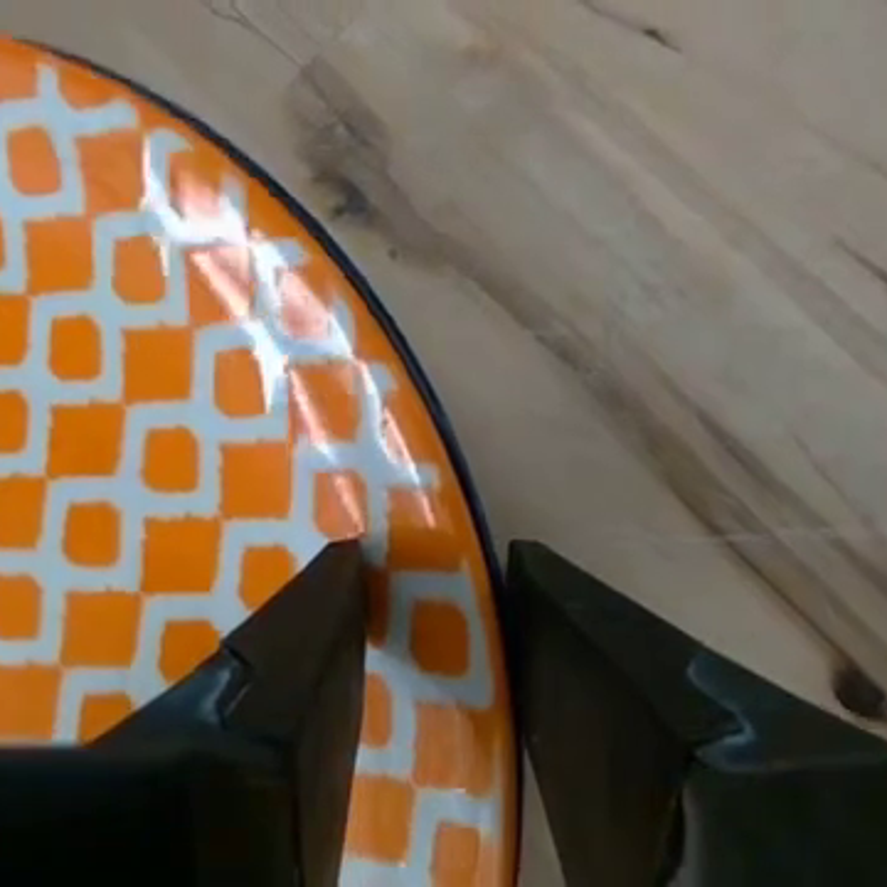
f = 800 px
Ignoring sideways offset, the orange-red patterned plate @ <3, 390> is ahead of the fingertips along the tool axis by 20 mm.
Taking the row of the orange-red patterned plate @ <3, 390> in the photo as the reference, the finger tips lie below it.
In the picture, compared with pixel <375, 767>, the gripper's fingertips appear higher.
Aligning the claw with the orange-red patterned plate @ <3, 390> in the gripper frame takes 66 mm to the left and 20 mm up.
